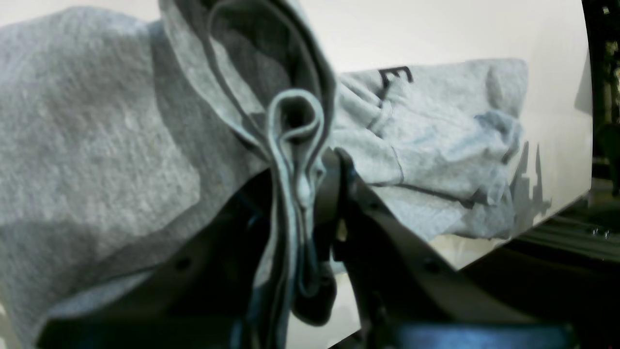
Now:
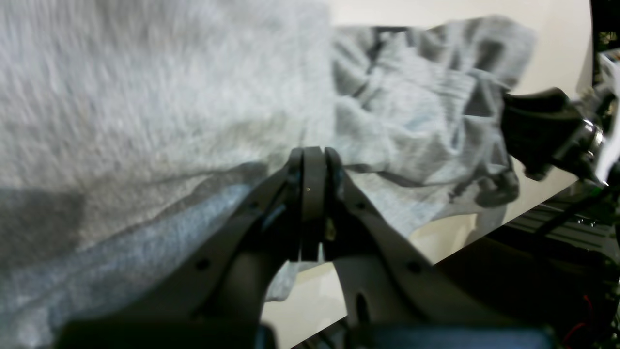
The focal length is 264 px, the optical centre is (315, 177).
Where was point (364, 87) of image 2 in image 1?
[377, 118]
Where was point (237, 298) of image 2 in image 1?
on the gripper
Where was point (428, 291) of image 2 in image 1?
on the gripper
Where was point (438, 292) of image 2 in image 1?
on the gripper
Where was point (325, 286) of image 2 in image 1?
[338, 295]
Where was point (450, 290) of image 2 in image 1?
on the gripper
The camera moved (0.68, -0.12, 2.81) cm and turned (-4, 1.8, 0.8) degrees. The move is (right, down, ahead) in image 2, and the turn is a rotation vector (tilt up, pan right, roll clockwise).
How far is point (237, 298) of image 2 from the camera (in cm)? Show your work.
In image 1: it moves with the camera, so can't triangulate
Estimated depth ≈ 6.6 cm
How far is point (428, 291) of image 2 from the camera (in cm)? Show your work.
In image 1: it moves with the camera, so can't triangulate
Estimated depth ≈ 5.7 cm
